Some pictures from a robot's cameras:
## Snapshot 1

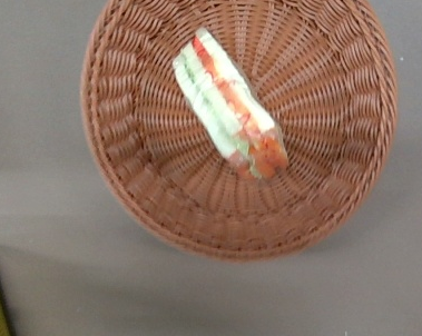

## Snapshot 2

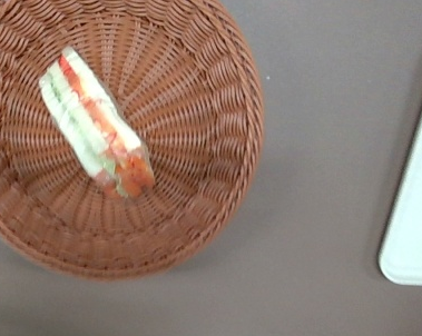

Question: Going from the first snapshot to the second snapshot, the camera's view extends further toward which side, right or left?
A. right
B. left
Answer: A

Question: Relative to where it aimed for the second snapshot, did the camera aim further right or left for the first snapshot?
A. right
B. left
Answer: B

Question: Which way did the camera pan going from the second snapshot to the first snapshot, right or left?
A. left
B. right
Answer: A

